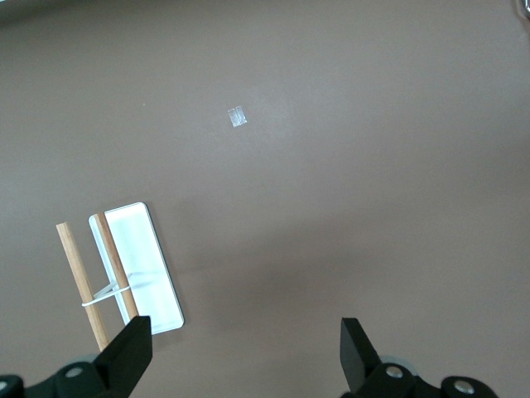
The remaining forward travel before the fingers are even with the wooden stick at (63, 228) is 228 mm.
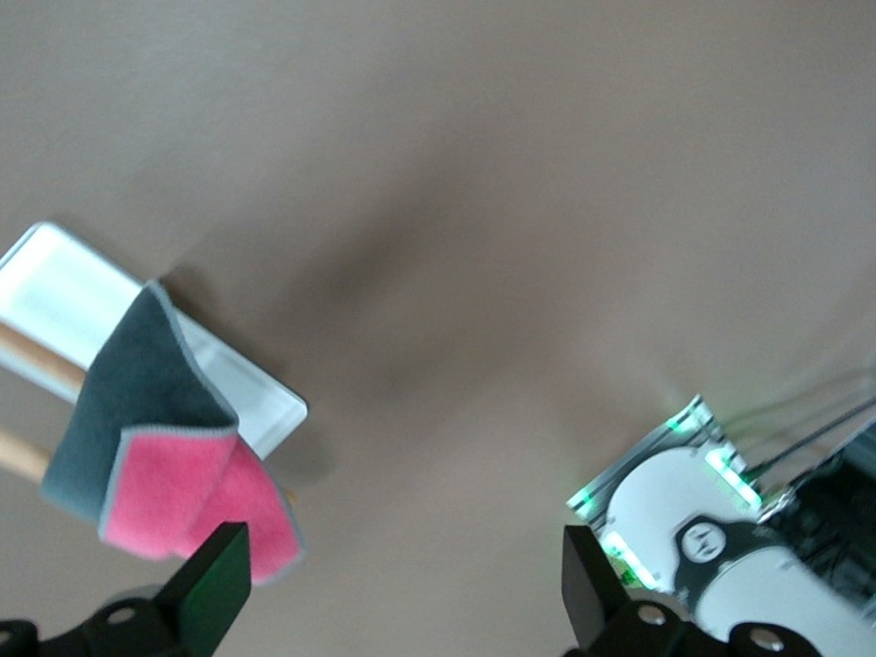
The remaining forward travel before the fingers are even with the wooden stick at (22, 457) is 102 mm.
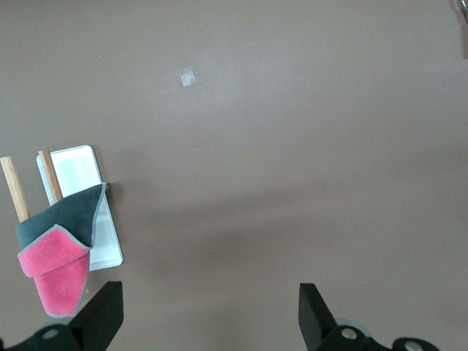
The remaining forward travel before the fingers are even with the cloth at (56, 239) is 280 mm.
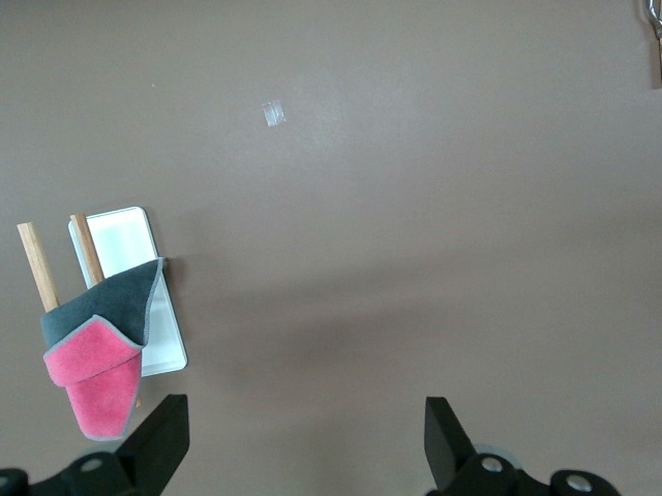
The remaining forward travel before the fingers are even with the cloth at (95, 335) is 274 mm.
